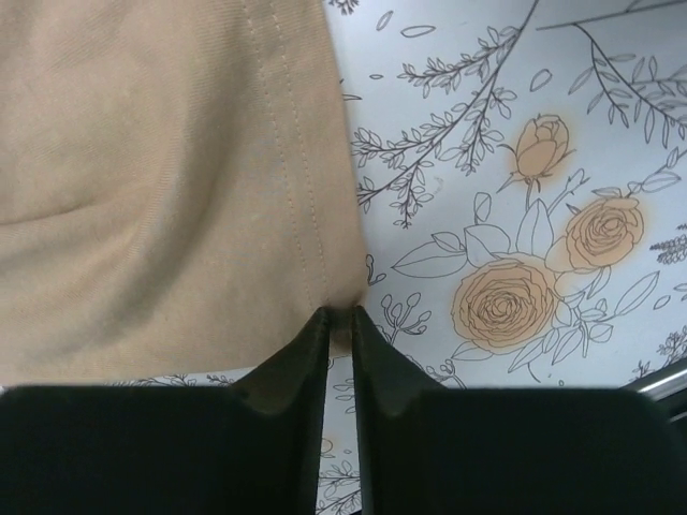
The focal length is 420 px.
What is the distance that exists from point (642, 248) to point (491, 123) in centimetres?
7.2

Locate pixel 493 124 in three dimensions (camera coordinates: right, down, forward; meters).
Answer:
(0.045, -0.041, 0.127)

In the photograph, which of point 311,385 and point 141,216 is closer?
point 311,385

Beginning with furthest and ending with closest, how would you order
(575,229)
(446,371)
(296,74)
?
(446,371), (575,229), (296,74)

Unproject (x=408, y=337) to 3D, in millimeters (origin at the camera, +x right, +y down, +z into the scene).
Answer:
(24, 28, 157)

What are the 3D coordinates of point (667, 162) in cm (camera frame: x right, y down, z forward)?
(10.3, -3.2, 13.2)

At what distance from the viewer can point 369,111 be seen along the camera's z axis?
124 mm

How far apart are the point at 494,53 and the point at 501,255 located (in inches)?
2.51

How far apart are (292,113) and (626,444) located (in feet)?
0.371

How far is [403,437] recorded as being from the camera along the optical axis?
1.52 inches

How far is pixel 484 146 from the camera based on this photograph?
12.9 centimetres

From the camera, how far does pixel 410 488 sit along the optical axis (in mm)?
35

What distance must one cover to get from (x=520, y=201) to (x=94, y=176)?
0.435 feet

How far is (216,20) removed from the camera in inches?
4.17

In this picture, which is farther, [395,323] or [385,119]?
[395,323]

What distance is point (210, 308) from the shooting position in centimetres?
14.6

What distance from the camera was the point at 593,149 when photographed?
0.427 ft

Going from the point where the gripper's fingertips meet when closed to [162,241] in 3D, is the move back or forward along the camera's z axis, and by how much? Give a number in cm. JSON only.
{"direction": "back", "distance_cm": 2.0}

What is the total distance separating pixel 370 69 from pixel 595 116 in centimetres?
7.0

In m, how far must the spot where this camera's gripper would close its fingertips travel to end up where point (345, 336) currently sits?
0.010

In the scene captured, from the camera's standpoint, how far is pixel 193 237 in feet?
0.439

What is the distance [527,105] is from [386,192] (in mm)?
49

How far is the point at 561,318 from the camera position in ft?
0.511

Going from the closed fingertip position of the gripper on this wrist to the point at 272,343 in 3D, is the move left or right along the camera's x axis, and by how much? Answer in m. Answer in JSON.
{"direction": "left", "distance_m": 0.025}

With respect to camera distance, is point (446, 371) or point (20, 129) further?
point (446, 371)

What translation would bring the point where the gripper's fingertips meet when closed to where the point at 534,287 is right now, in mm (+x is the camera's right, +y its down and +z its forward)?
(69, -10, 1)

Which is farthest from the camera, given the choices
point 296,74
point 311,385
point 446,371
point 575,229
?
point 446,371
